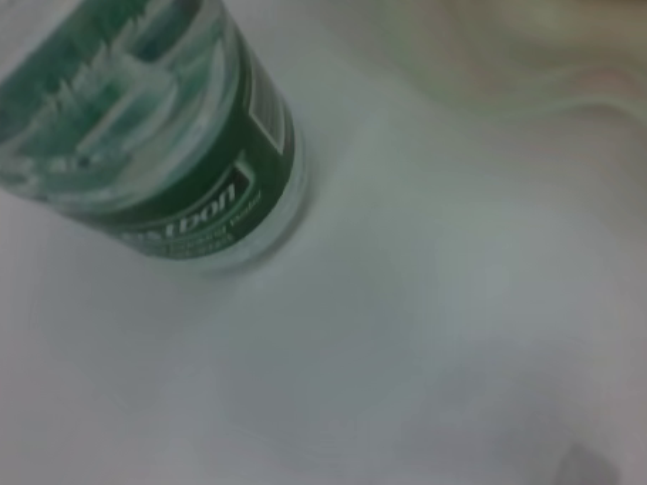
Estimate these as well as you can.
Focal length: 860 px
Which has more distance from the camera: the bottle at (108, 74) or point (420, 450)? point (420, 450)
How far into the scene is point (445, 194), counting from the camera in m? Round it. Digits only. 0.24
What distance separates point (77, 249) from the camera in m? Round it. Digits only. 0.26
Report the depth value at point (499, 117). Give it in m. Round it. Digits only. 0.25
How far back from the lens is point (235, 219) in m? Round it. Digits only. 0.21
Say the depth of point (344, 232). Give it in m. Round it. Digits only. 0.25
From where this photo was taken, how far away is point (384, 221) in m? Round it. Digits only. 0.25
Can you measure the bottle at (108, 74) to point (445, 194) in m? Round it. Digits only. 0.12
